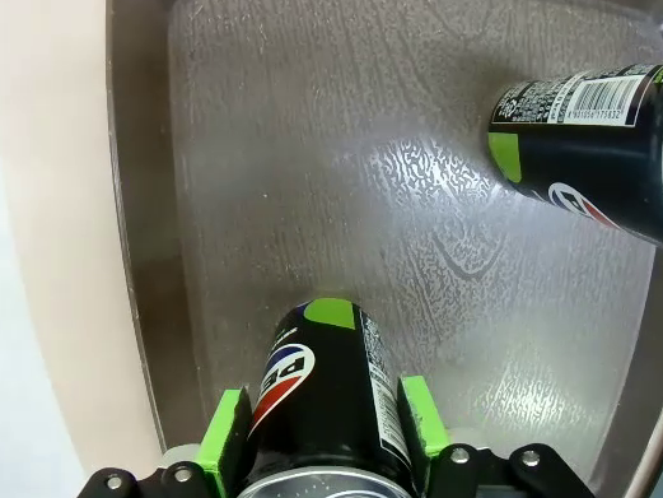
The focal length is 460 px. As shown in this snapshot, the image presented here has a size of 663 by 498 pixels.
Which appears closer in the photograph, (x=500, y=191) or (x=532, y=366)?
(x=500, y=191)

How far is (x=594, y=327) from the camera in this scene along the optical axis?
0.224 m

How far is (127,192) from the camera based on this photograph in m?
0.180

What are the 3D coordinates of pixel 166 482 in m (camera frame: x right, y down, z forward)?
(-0.044, 0.062, 0.106)

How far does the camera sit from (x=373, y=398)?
144 mm

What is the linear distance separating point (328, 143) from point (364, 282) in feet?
0.215

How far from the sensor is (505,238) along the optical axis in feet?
0.685

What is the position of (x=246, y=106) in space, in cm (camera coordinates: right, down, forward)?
(-3.6, -6.2, 19.1)

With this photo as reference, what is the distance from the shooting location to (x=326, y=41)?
18.4cm

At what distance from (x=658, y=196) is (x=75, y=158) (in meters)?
0.228

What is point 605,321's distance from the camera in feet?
0.732

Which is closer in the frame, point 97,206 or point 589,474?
point 97,206

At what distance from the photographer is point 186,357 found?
219mm

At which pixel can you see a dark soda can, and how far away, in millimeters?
[322, 392], 143 millimeters

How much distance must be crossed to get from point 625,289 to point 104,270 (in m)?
0.276

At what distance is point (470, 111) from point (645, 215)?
110 millimetres

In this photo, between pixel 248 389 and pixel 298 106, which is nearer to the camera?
pixel 298 106

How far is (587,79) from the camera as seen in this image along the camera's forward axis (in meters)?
0.121
